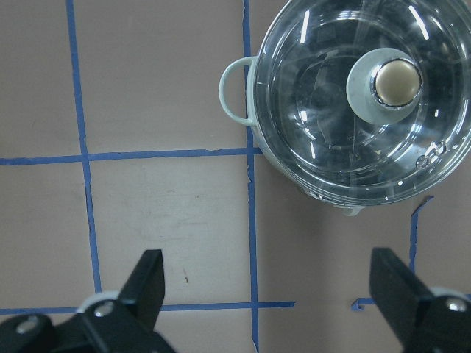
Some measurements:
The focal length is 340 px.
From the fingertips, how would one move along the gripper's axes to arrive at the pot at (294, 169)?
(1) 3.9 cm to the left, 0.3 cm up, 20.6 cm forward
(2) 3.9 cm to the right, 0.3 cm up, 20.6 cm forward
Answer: (2) 3.9 cm to the right, 0.3 cm up, 20.6 cm forward
